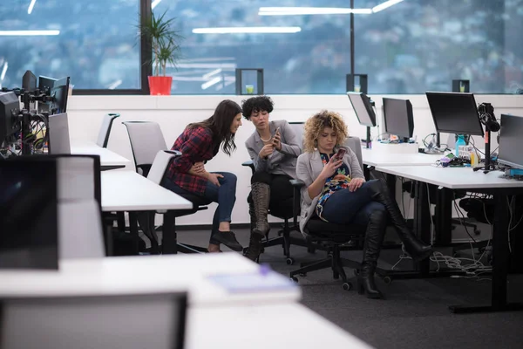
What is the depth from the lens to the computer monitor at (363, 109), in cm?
1059.6
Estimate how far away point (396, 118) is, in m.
10.18
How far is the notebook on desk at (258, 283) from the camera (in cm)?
309.3
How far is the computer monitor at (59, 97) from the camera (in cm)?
876.1
